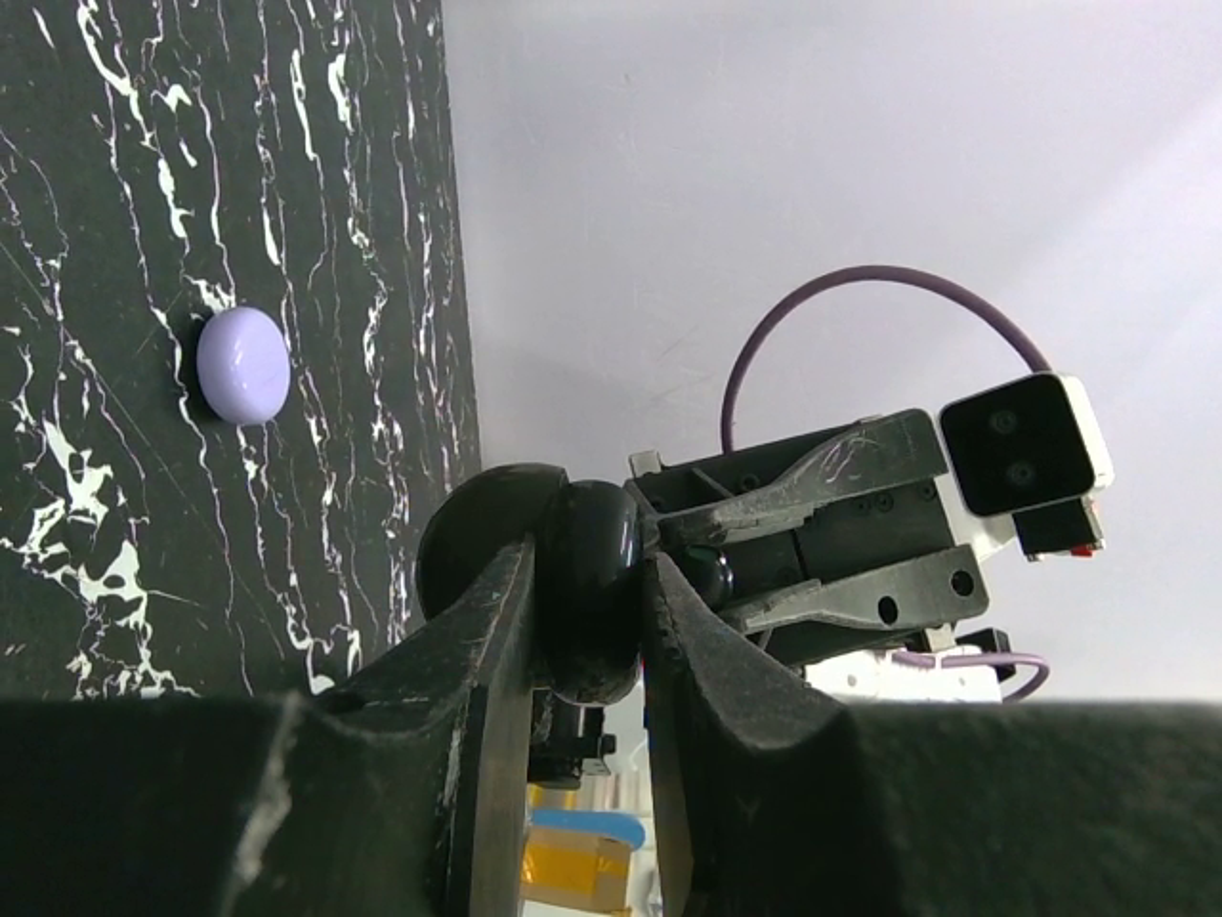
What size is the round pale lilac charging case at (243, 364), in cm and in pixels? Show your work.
True size ~ 4.8 cm
Edge pixels: (243, 306), (243, 423)
Apparent size = 423 - 306 = 117 px
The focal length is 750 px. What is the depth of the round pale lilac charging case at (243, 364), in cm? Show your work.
Distance = focal length * true size / apparent size = 750 * 4.8 / 117 = 30.8 cm
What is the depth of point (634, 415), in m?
0.764
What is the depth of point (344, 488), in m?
0.439
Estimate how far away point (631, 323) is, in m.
0.731
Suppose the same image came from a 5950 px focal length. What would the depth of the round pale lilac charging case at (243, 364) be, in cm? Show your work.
Distance = focal length * true size / apparent size = 5950 * 4.8 / 117 = 244.1 cm
